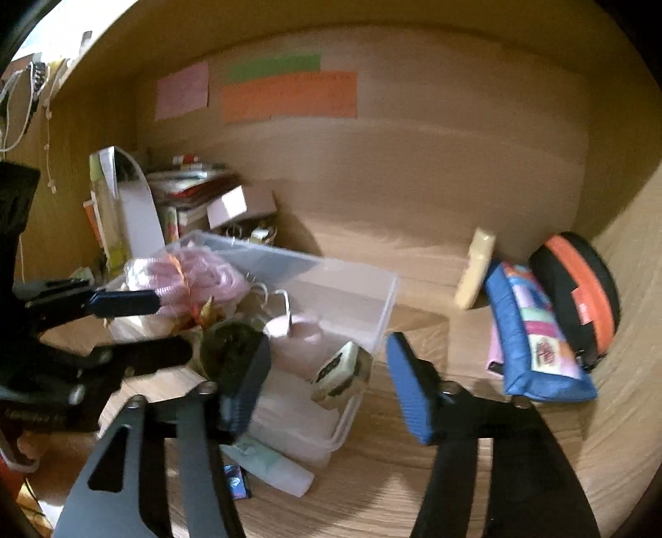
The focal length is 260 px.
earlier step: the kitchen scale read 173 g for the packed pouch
[request] which is nearer, the spot at column 543, row 285 or the spot at column 398, row 188
Use a full sentence.
[reply] In the depth comparison of the spot at column 543, row 285 and the spot at column 398, row 188, the closer one is the spot at column 543, row 285.
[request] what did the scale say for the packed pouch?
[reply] it read 173 g.
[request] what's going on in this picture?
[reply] a black gripper with blue-padded fingers is reaching into a wooden space with a clear plastic tub of odds and ends, some pouches and a pile of papers or books.
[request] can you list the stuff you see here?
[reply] clear plastic tub, pink cord bundle, pale tube, two pouches, sticky notes, books or papers, black gripper
[request] How much larger is the depth of the spot at column 400, row 76 than that of the spot at column 540, row 355? Give it in cm. Use a full sentence.
[reply] The range offset of the spot at column 400, row 76 beyond the spot at column 540, row 355 is 7.2 cm.
[request] Of the point at column 476, row 268 and the blue pencil case at column 534, row 335, which sits deeper in the scene? Use a full sentence.
[reply] Between the point at column 476, row 268 and the blue pencil case at column 534, row 335, the one lying at greater depth is the point at column 476, row 268.
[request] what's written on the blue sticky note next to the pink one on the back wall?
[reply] there's no blue note, it's orange and green ones
